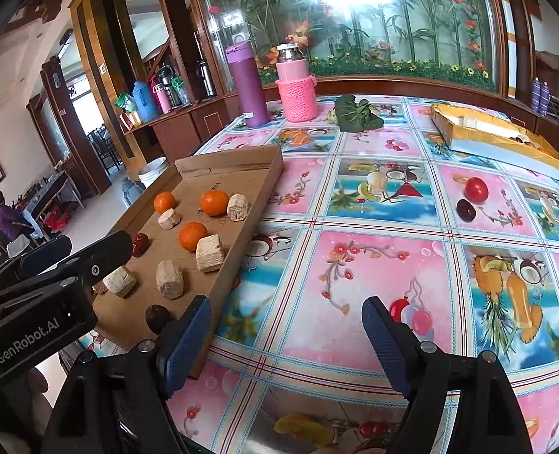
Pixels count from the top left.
> Work out how far the point at (459, 227) is from the camera's viewpoint.
0.19 meters
> I'm wondering how far the point at (434, 192) is from the point at (195, 84).
1.68 meters
> Estimate depth: the point at (140, 78).
1.56 meters
